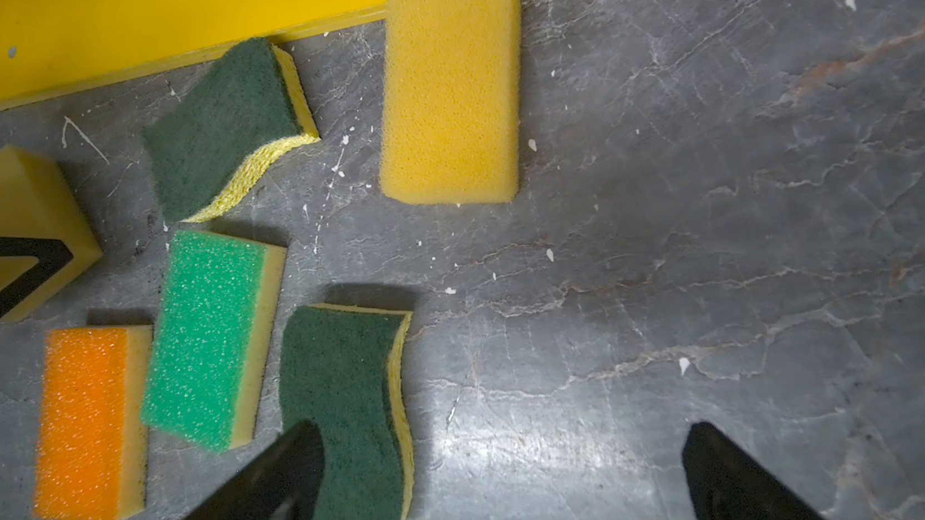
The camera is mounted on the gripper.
in the frame, does the dark green sponge @ [242, 119] sit left or right of the orange sponge @ [93, 438]? right
in this photo, which way does the yellow sponge @ [448, 151] have to slide to end up at the dark green sponge @ [242, 119]: right or left? left
gripper close to the bright green sponge @ [223, 281]: should it move right or left to line up? left
In the image, going from the bright green sponge @ [223, 281] to the yellow sponge @ [448, 151], is the direction up or down? up
With the orange sponge @ [93, 438] as the fixed target, is the yellow sponge @ [448, 151] moved down or up in the image? down
